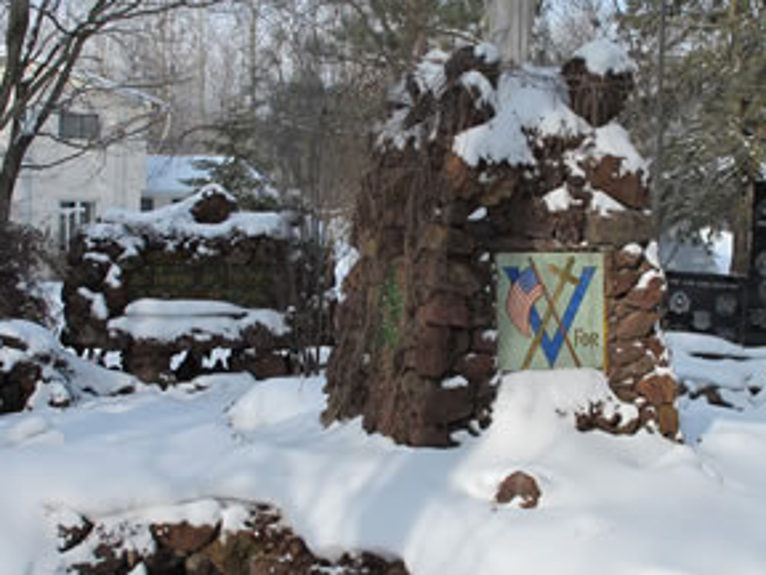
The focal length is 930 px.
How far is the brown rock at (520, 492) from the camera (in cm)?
493.8
